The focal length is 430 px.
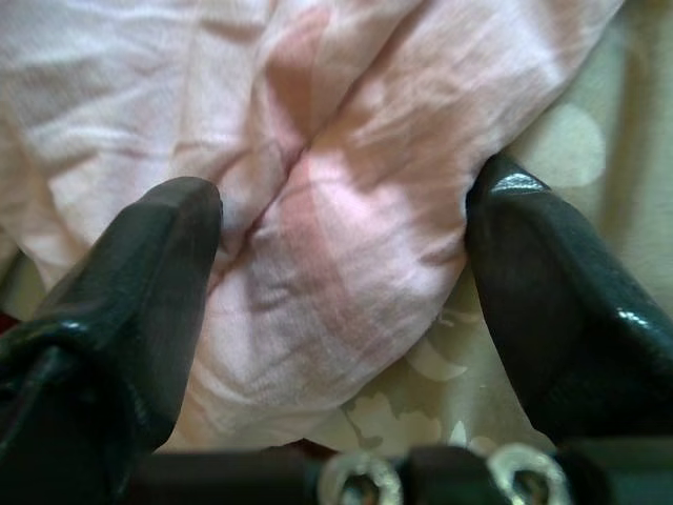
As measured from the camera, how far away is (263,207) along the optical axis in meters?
0.097

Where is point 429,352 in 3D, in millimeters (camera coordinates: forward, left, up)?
(109, -25, -27)

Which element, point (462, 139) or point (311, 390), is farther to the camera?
point (311, 390)

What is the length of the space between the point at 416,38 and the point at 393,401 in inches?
3.61

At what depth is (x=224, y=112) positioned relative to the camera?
0.098m

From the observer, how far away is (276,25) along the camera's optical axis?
0.292 ft

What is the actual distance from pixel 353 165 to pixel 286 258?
2.6cm

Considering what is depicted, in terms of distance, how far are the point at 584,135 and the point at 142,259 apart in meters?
0.090

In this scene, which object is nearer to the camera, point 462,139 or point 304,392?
point 462,139

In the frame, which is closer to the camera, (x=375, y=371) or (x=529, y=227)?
(x=529, y=227)

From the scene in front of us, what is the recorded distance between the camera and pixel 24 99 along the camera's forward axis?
9.6 cm

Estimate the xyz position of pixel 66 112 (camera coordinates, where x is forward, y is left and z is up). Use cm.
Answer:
(10.1, 6.5, 3.4)

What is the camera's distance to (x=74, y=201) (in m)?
0.105

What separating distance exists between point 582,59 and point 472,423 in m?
0.089

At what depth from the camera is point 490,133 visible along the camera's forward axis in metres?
0.077

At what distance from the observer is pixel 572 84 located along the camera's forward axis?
0.088 meters

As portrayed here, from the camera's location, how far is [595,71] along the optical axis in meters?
0.089

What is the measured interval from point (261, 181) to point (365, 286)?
0.113 feet

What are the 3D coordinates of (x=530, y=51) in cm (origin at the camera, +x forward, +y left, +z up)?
(7.4, -3.5, 3.6)

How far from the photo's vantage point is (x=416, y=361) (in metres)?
0.112

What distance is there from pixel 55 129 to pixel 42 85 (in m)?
0.010
